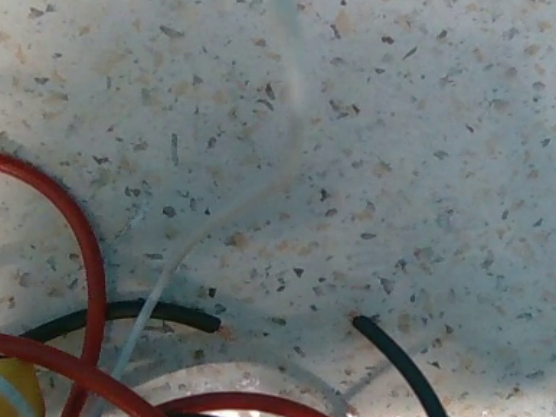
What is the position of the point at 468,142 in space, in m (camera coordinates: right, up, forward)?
(0.037, 0.013, 0.107)

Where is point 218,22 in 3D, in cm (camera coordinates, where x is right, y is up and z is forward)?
(-1.1, 3.4, 10.3)

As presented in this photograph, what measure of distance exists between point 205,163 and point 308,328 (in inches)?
1.48

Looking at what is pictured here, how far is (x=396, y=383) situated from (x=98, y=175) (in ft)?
0.231

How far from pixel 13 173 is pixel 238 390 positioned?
0.193 ft

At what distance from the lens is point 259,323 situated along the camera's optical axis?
4.36 inches

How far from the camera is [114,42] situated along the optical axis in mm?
104

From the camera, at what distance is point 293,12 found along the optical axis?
0.103 m

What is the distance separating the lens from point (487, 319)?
0.365 feet

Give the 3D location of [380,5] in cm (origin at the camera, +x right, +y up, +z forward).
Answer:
(1.9, 3.8, 10.3)

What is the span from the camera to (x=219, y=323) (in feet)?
0.362

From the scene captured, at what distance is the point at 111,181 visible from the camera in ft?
0.350

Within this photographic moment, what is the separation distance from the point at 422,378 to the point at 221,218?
0.050 meters

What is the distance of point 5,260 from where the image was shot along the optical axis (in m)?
0.108

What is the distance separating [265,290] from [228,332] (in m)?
0.011

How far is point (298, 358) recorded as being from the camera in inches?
4.39

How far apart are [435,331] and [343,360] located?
1.9cm

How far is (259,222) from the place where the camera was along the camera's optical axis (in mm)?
108
